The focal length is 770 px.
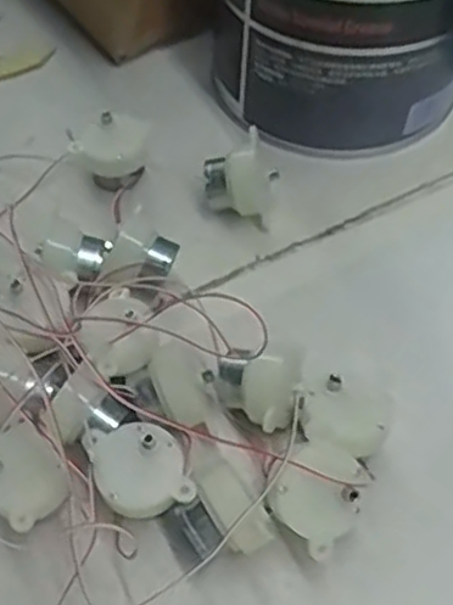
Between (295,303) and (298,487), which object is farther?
(295,303)

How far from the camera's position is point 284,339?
1.053 ft

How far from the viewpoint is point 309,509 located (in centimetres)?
26.5

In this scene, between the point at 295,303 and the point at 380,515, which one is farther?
the point at 295,303

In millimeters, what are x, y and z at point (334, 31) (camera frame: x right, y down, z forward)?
(45, -114, 340)

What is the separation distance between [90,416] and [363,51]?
0.657ft

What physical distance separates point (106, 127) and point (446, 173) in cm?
16.5

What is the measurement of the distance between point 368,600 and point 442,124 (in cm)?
24.3

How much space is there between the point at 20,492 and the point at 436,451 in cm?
16.0

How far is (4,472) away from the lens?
0.870ft

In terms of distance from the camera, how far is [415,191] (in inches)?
15.07

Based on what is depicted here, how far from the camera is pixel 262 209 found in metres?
0.365

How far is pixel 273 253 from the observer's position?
0.359m

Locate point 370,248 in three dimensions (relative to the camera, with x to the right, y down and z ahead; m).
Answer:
(0.065, -0.024, 0.364)

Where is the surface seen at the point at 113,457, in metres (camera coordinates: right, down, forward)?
(-0.040, 0.055, 0.270)

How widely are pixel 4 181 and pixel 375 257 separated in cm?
18.5

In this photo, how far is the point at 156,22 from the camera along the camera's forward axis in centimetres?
42.2

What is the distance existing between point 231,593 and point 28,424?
9.5cm

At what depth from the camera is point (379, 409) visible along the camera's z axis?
28.6 centimetres

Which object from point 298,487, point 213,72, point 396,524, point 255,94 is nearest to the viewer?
point 298,487

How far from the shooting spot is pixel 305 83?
0.365 metres

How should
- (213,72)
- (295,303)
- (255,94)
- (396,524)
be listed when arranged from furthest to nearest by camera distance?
(213,72) > (255,94) > (295,303) > (396,524)

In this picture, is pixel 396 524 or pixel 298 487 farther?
pixel 396 524
